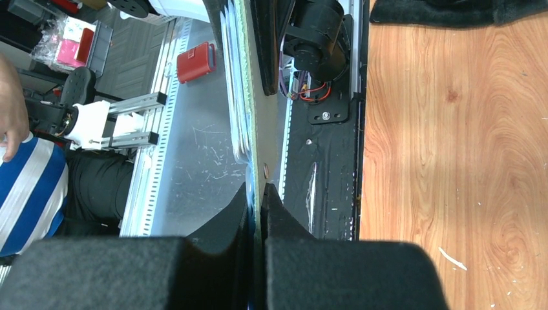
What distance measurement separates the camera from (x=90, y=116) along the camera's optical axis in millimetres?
827

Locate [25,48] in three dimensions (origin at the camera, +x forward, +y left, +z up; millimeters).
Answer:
(3246, 2895, 1232)

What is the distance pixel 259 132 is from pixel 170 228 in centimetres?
56.6

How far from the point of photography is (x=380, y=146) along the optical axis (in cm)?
40.6

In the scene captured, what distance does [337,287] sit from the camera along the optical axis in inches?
1.19

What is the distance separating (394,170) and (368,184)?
0.041m

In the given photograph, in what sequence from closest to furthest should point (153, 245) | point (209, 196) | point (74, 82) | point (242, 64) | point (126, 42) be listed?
point (153, 245) → point (242, 64) → point (209, 196) → point (74, 82) → point (126, 42)

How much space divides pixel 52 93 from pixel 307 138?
3.419m

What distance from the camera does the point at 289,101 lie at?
513 millimetres

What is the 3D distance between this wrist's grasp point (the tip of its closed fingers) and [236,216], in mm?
53

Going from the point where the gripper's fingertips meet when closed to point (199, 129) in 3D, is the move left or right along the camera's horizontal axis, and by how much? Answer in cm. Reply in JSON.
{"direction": "left", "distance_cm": 15.8}

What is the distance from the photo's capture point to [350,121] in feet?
1.445

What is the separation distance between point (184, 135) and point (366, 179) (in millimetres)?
434

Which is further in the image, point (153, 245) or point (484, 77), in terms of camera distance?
point (484, 77)

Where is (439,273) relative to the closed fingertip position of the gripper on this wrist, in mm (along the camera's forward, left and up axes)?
(181, -208, -125)

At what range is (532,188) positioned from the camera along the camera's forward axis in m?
0.304

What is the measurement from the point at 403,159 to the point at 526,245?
155mm

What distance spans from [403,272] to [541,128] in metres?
0.408

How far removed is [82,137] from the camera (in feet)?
2.676

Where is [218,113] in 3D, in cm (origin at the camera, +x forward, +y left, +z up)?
(61.1, 11.7, 8.6)

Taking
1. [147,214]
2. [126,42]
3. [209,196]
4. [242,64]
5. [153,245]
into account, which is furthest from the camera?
[126,42]

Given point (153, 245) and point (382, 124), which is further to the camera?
point (382, 124)

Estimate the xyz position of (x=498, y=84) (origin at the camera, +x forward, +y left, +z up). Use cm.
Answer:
(34.5, -28.5, 8.6)

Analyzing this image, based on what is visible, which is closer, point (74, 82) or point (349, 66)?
point (349, 66)

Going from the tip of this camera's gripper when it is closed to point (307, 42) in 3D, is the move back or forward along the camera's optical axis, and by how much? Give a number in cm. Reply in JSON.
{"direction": "forward", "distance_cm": 20.7}

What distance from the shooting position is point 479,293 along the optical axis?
30.6 centimetres

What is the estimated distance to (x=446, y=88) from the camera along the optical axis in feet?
1.236
